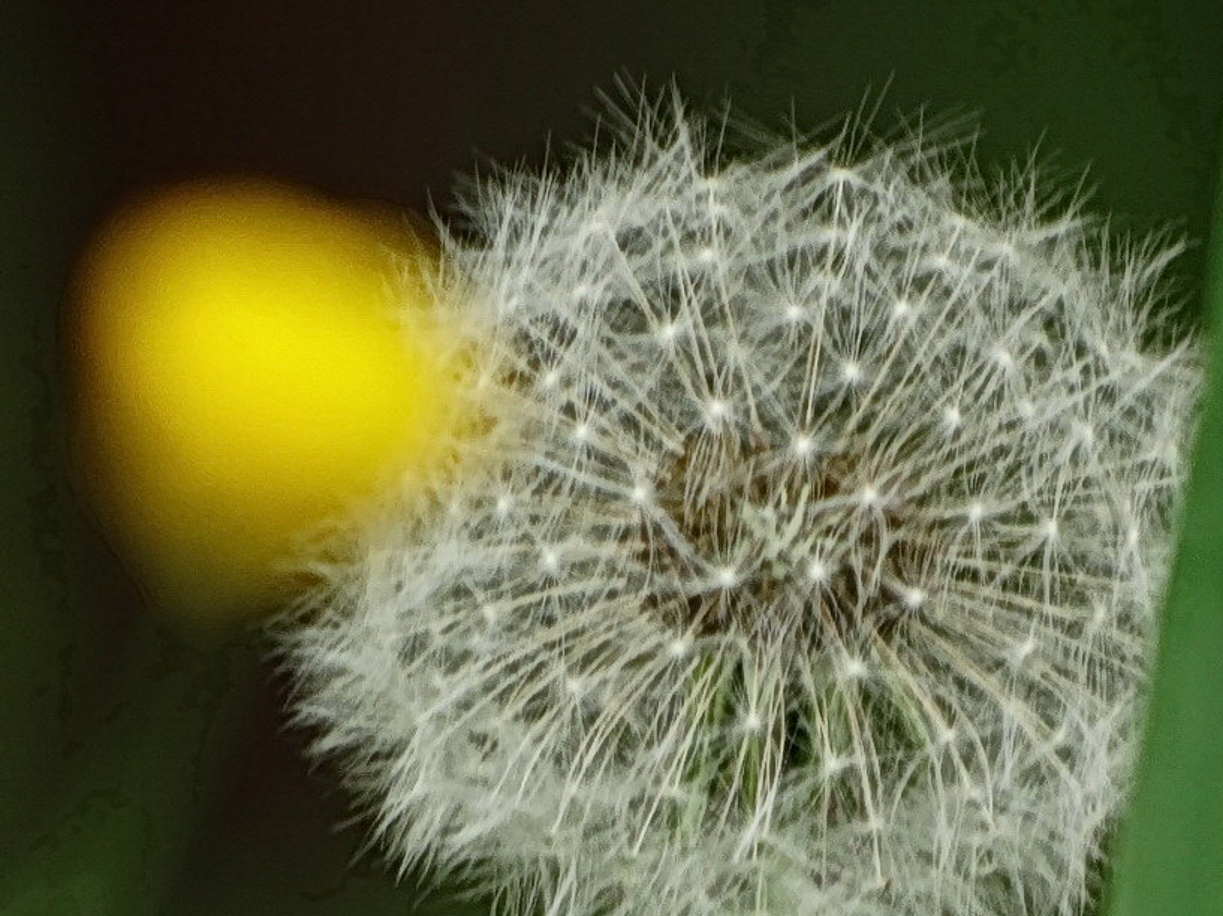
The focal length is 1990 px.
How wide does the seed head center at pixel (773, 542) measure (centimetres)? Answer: 1.3 cm
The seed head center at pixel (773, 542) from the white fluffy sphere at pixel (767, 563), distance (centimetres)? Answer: 0.1 cm
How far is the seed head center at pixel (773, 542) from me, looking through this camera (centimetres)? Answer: 8.9 cm
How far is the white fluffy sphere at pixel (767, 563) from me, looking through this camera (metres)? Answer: 0.089 m
